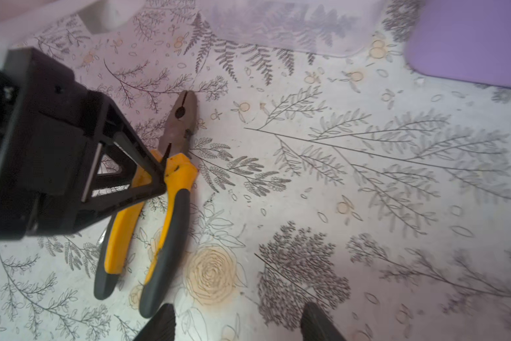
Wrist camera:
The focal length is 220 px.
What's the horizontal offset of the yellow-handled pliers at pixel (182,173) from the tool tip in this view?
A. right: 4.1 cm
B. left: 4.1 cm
B
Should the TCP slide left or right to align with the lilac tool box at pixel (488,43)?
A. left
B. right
B
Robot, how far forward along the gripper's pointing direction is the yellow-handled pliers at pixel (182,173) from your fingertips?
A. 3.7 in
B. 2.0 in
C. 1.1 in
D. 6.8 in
A
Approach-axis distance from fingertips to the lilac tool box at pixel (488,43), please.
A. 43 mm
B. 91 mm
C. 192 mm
B
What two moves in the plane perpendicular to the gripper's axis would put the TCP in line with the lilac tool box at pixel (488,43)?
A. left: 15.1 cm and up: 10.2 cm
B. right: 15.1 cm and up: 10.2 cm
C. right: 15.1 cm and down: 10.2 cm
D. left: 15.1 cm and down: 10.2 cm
B
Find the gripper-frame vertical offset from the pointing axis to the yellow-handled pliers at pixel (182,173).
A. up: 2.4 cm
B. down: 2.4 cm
A
